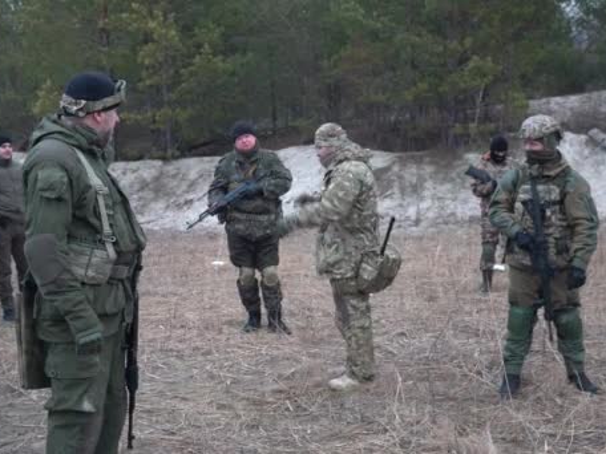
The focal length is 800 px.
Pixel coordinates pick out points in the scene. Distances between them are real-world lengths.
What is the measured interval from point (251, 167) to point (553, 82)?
15.7m

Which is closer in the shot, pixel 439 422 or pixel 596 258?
pixel 439 422

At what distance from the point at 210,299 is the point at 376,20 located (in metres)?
9.93

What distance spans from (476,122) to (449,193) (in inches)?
67.2

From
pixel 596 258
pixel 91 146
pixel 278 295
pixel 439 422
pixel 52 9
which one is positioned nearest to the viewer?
pixel 91 146

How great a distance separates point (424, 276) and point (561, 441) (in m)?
5.94

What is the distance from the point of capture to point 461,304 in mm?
8649

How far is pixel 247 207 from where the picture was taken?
7.55m

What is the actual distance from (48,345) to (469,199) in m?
15.2

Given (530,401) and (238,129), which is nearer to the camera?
(530,401)

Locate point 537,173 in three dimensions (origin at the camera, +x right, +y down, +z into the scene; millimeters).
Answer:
(1603, -368, 5500)

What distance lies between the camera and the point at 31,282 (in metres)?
3.62

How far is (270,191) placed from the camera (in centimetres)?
751

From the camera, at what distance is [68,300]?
3353 mm

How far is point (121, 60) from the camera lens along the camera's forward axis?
20.5 metres

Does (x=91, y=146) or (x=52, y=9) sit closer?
(x=91, y=146)

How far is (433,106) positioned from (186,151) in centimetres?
770

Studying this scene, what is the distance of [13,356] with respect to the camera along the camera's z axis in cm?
715

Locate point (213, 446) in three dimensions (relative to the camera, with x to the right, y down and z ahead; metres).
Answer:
(-0.55, 1.34, 4.90)

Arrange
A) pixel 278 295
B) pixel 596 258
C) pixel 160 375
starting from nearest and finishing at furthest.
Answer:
pixel 160 375 < pixel 278 295 < pixel 596 258

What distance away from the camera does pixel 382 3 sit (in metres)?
17.9

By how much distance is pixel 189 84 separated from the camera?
20002 mm

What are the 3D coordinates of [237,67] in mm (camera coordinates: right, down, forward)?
(-1649, -4014, 20133)
